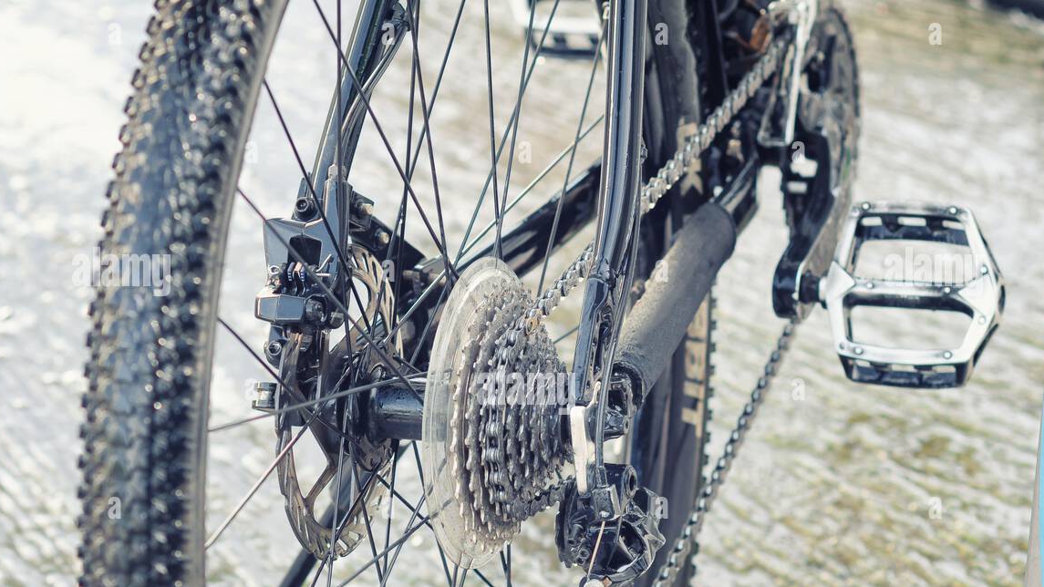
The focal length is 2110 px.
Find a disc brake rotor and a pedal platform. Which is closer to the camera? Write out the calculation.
Disc brake rotor: at (335, 420), depth: about 96.9 cm
Pedal platform: at (915, 284), depth: about 120.8 cm
Comparison: 96.9 < 120.8
Closer to the camera: disc brake rotor
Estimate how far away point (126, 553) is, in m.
0.825
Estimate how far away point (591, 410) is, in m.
0.977
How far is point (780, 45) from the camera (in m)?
1.215
